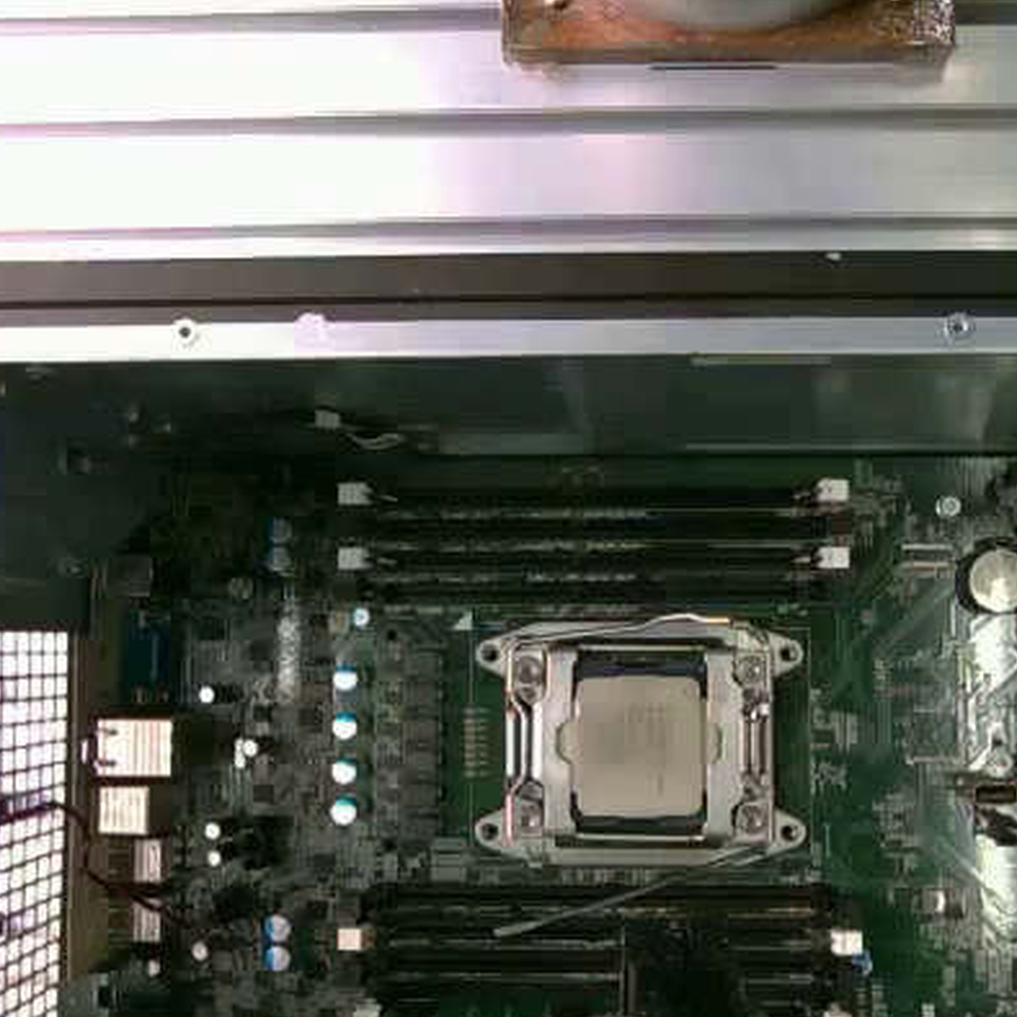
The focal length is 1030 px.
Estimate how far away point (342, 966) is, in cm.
31.2
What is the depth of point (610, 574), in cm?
32.0
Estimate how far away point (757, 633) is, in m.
0.319
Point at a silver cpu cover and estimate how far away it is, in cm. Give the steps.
Location: (527, 747)
Edge pixels: (508, 744), (774, 740)
Span in the image = √((774 − 508)² + (744 − 740)²) = 266 px
True span ≈ 8.2 cm
Depth = focal length × true span / span in the image = 1030 × 8.2 / 266 = 31.8 cm
